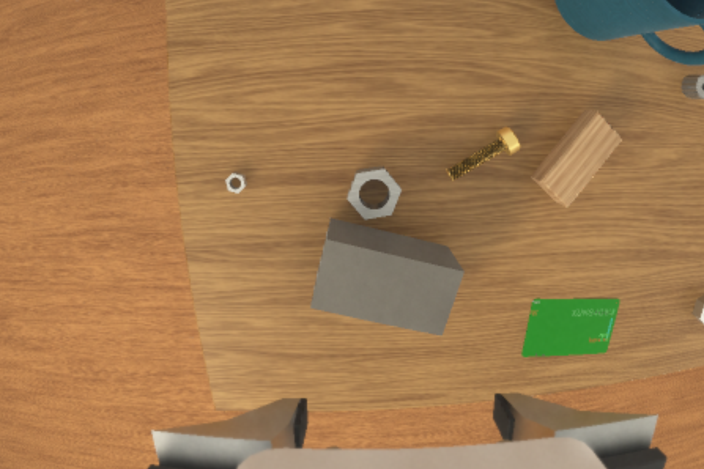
Q: Distance and direction, both horizontal and vertical, from the gripper's aim to the gear located at x=696, y=87?
[a] 0.25 metres to the right / 0.15 metres down [b] 0.25 metres to the left / 0.15 metres down [c] 0.25 metres to the right / 0.15 metres up [d] 0.25 metres to the left / 0.15 metres up
A: [c] 0.25 metres to the right / 0.15 metres up
Q: Distance and direction, both horizontal and vertical, from the gripper's aim to the block located at x=577, y=158?
[a] 0.14 metres to the left / 0.08 metres down [b] 0.14 metres to the left / 0.08 metres up [c] 0.14 metres to the right / 0.08 metres down [d] 0.14 metres to the right / 0.08 metres up
A: [d] 0.14 metres to the right / 0.08 metres up
Q: Distance and direction, both horizontal and vertical, from the gripper's aim to the bolt located at x=487, y=153?
[a] 0.07 metres to the left / 0.08 metres down [b] 0.07 metres to the left / 0.08 metres up [c] 0.07 metres to the right / 0.08 metres down [d] 0.07 metres to the right / 0.08 metres up
A: [d] 0.07 metres to the right / 0.08 metres up
Q: Distance and direction, both horizontal and vertical, from the gripper's aim to the spot at pixel x=627, y=123?
[a] 0.19 metres to the left / 0.11 metres down [b] 0.19 metres to the right / 0.11 metres down [c] 0.19 metres to the left / 0.11 metres up [d] 0.19 metres to the right / 0.11 metres up
A: [d] 0.19 metres to the right / 0.11 metres up
Q: Distance and direction, both horizontal and vertical, from the gripper's aim to the nut located at x=378, y=206?
[a] 0.00 metres to the left / 0.05 metres up [b] 0.00 metres to the left / 0.05 metres down
A: [a] 0.00 metres to the left / 0.05 metres up
Q: Distance and direction, both horizontal and vertical, from the gripper's aim to the nut located at x=232, y=188?
[a] 0.11 metres to the left / 0.06 metres up [b] 0.11 metres to the right / 0.06 metres up [c] 0.11 metres to the left / 0.06 metres down [d] 0.11 metres to the right / 0.06 metres down
A: [a] 0.11 metres to the left / 0.06 metres up
